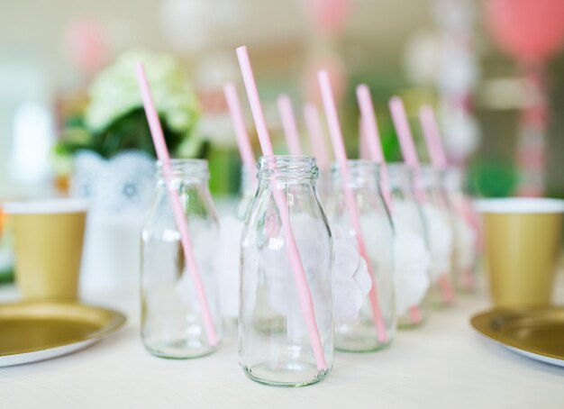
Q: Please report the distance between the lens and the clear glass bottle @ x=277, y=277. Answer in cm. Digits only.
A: 56.2
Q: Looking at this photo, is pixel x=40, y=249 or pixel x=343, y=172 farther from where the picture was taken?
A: pixel x=40, y=249
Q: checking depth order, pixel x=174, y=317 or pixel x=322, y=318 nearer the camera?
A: pixel x=322, y=318
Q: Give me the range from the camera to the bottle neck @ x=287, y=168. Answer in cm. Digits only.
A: 55.5
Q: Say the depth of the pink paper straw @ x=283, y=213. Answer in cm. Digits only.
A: 55.1
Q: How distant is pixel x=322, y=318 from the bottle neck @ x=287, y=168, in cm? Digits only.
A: 9.5
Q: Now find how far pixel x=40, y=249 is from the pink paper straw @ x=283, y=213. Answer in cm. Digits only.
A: 28.4
